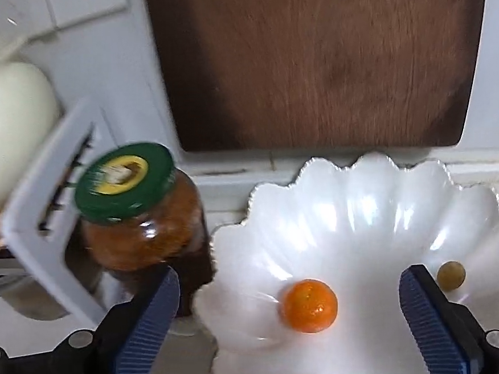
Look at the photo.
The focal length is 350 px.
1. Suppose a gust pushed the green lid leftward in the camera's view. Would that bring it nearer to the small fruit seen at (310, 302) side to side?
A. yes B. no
B.
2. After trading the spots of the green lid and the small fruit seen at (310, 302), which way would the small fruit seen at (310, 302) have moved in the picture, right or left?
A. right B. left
B.
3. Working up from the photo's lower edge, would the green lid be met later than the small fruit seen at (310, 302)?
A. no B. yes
B.
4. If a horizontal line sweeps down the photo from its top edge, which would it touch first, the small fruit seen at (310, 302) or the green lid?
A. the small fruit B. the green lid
B.
